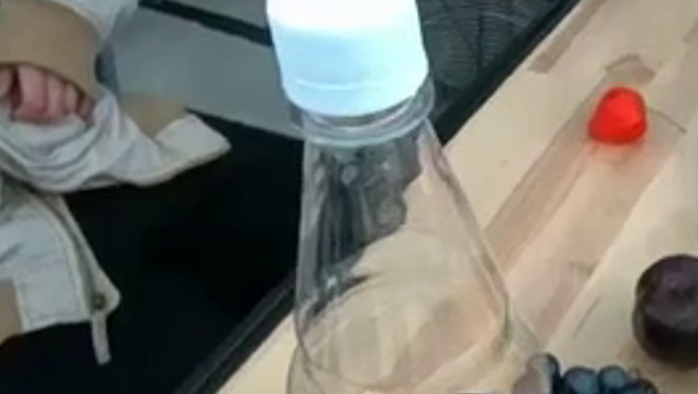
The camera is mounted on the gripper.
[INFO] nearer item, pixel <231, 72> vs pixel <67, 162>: pixel <67, 162>
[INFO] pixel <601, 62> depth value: 64.9 centimetres
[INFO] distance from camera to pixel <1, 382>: 76.9 centimetres
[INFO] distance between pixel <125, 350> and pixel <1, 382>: 9.8 centimetres
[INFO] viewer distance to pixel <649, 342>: 42.0 centimetres
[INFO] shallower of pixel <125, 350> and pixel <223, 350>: pixel <223, 350>
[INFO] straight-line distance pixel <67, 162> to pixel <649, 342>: 59.3 centimetres
